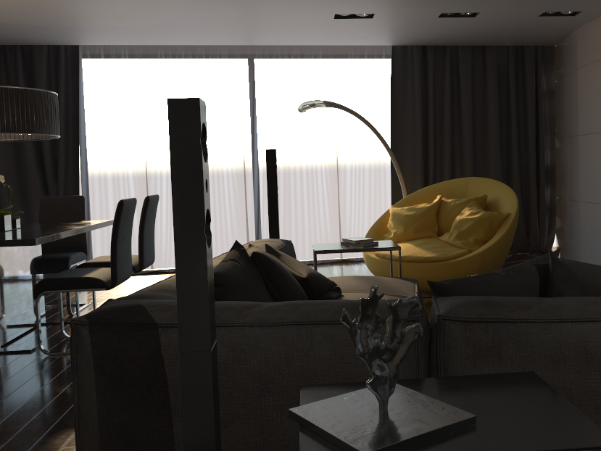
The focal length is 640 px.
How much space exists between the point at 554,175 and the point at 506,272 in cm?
600

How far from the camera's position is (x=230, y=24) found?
5.95 m

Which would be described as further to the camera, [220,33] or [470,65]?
[470,65]

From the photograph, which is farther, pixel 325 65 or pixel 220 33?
pixel 325 65

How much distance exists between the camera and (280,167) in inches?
296

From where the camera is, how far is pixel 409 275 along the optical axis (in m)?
5.31

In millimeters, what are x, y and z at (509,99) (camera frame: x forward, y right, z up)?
(7367, 2486, 1498)

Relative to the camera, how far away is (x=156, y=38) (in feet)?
21.4

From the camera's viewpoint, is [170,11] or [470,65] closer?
[170,11]

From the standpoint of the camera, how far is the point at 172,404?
6.18 ft

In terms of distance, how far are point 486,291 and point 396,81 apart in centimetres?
556

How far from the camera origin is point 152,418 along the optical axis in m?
1.89

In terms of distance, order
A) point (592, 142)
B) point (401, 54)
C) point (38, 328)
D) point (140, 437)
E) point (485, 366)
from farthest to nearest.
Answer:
point (401, 54) > point (592, 142) > point (38, 328) > point (140, 437) > point (485, 366)

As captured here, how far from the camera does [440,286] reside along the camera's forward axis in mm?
2054

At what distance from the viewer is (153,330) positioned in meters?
1.92

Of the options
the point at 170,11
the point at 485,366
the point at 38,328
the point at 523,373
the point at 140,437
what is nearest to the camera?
the point at 523,373

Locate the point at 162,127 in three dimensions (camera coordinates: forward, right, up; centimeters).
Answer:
(732, -154, 111)

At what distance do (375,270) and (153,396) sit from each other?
3.94 m

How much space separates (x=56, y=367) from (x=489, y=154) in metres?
5.33

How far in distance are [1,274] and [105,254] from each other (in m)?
2.95

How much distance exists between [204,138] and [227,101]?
604cm

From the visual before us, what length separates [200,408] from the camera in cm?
152

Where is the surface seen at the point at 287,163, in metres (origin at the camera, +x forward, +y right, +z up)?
(7.54, -0.15, 0.73)
